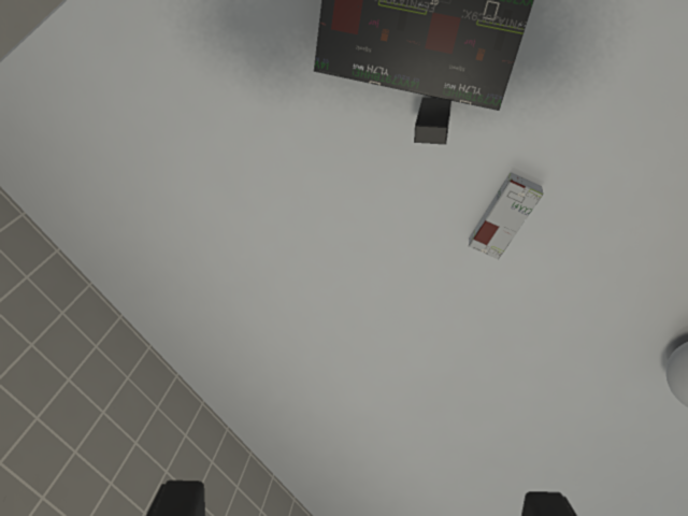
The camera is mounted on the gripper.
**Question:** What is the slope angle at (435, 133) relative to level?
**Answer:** 0°.

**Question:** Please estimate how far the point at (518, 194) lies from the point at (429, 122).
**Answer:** 9.3 centimeters.

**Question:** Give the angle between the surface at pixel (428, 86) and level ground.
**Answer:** 0°.

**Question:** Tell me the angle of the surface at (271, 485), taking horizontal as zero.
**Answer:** 90°.

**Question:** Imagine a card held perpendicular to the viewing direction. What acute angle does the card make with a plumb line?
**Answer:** 55°.

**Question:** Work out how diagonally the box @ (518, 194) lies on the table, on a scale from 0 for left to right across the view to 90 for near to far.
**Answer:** 69°.

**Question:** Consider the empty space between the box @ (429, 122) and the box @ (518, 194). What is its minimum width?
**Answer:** 5.9 centimeters.

